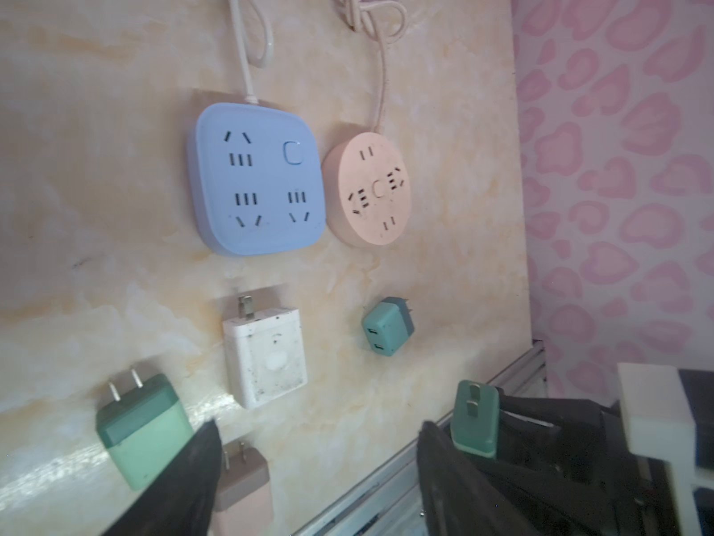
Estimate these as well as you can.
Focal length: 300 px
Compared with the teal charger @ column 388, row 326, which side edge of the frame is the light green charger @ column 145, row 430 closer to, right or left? Left.
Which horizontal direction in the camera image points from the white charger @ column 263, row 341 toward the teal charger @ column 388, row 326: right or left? Right.
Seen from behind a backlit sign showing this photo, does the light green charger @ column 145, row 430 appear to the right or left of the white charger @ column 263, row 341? Right.
